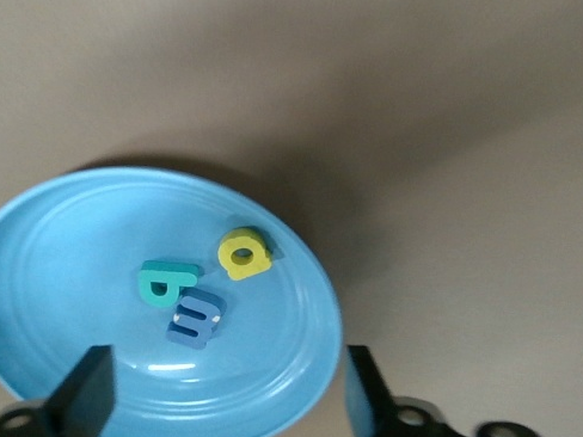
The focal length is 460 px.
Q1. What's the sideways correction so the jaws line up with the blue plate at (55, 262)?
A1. Left 3.9 in

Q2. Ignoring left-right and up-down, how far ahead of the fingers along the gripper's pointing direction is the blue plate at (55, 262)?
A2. Roughly 3.3 in

